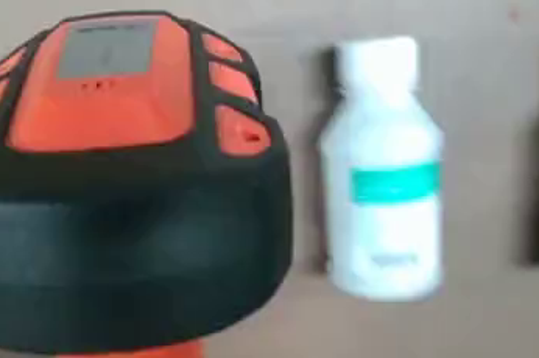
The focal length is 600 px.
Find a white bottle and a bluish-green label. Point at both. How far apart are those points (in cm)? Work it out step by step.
White bottle: pixel (382, 143), depth ≈ 22.5 cm
Bluish-green label: pixel (413, 182), depth ≈ 22.2 cm
Difference across the image ≈ 1.8 cm
Depth difference = 22.5 - 22.2 = 0.3 cm
Distance = sqrt(difference across the image^2 + depth difference^2) = sqrt(1.8^2 + 0.3^2) = 1.8 cm
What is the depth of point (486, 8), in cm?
24.2
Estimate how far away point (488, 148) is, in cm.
26.1
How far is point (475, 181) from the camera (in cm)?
26.5
